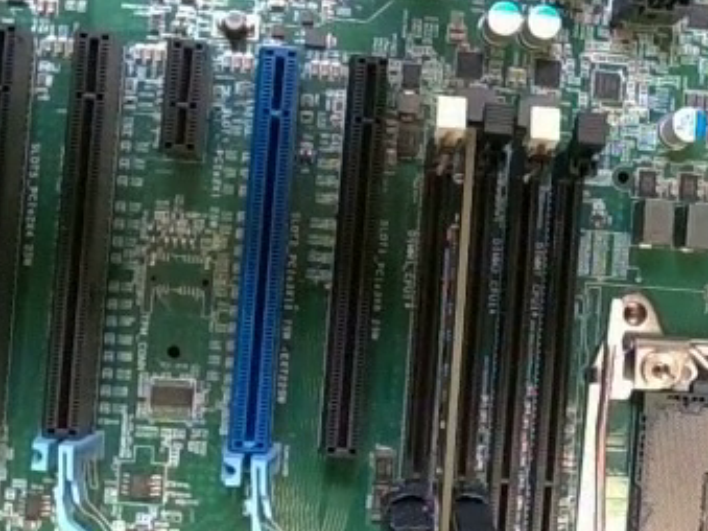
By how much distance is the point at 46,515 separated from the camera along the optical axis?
0.187 m

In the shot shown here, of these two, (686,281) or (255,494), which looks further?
(686,281)

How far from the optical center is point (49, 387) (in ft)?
0.590

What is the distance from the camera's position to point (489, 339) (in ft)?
0.626

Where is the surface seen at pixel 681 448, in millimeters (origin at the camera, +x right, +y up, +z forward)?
(78, -44, 192)

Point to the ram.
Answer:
(458,320)

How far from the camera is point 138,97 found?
0.630 ft

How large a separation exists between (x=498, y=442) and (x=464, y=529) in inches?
2.09

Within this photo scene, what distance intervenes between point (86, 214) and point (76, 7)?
50mm

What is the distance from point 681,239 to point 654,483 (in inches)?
2.29

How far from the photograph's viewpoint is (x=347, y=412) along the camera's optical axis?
185mm

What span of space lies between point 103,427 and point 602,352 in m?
0.118

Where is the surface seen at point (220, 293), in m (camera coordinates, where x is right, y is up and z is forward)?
(-0.031, -0.007, 0.192)

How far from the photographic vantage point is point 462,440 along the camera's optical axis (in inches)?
7.47

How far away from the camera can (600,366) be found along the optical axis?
192mm

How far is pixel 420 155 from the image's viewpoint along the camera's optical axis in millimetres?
194
